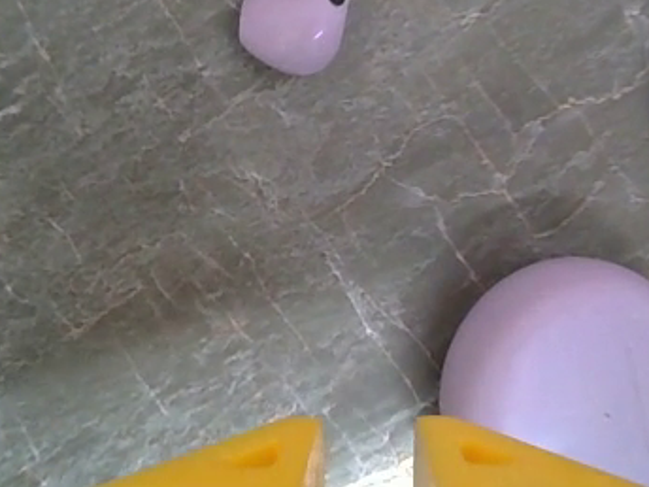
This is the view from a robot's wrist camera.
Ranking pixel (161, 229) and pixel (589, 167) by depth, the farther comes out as pixel (589, 167).
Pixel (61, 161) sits 117 mm from the camera.
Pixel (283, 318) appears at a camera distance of 131 mm.
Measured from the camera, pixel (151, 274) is 124 mm away.
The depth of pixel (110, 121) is 118 mm.
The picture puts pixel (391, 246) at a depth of 134 mm.
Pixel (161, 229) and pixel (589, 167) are 82 mm apart.
